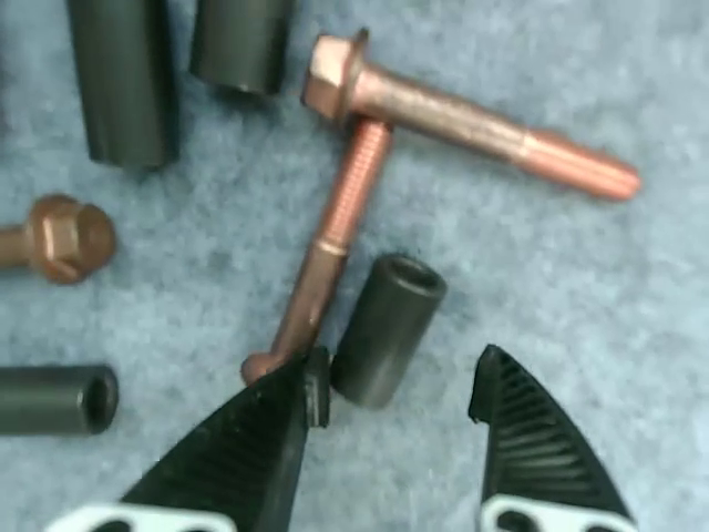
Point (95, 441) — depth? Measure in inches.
The depth is 5.6 inches.
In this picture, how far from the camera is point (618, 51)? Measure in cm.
Approximately 10.2 centimetres.
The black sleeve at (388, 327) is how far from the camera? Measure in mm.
Its depth is about 111 millimetres.
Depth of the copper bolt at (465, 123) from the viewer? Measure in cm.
It's roughly 10.1 centimetres from the lens.
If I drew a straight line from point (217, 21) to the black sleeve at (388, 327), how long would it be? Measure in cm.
Around 6.8 centimetres, point to point.
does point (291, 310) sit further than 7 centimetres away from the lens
yes
